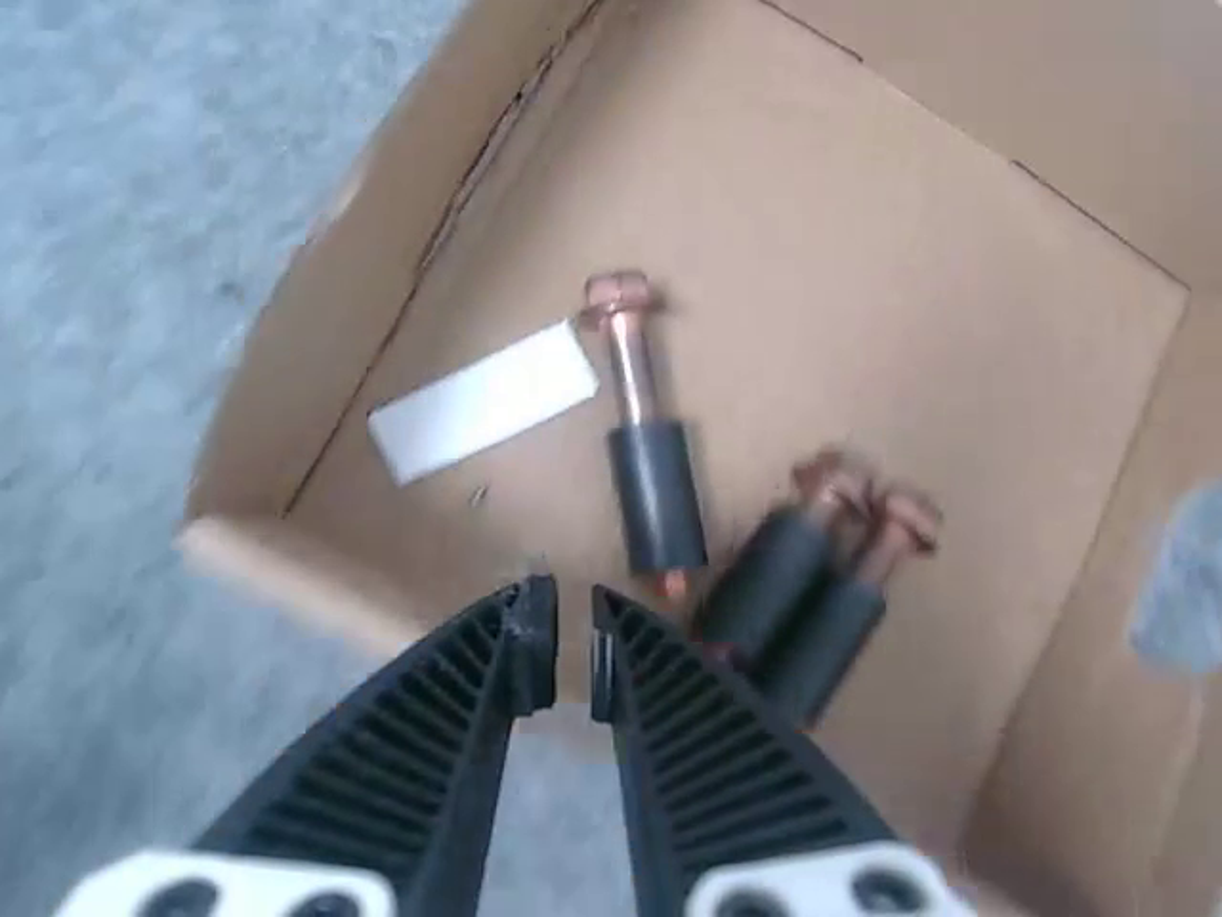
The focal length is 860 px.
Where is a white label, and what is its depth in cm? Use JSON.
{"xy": [487, 402], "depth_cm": 19.9}
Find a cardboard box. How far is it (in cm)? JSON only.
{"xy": [917, 268], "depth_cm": 22.8}
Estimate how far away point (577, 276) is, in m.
0.207
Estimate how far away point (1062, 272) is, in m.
0.238
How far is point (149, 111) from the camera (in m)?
0.189
